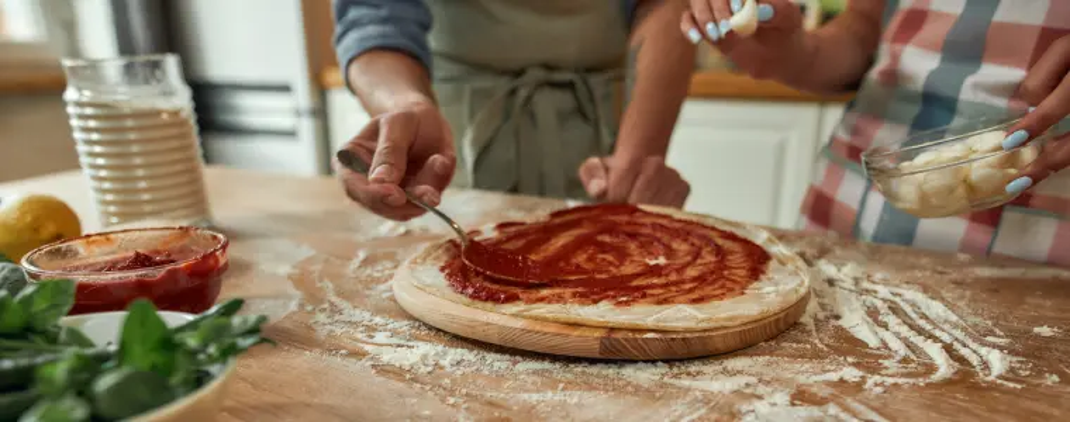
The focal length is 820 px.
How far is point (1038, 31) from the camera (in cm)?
72.1
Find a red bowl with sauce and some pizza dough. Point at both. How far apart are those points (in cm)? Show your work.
Red bowl with sauce: pixel (137, 267), depth ≈ 58.0 cm
Pizza dough: pixel (637, 314), depth ≈ 55.8 cm
Gap across the image ≈ 35.3 cm
Depth gap = 58.0 − 55.8 = 2.2 cm
Total distance = √(gap across the image² + depth gap²) = √(35.3² + 2.2²) = 35.4 cm
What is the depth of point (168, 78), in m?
0.79
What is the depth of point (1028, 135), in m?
0.59
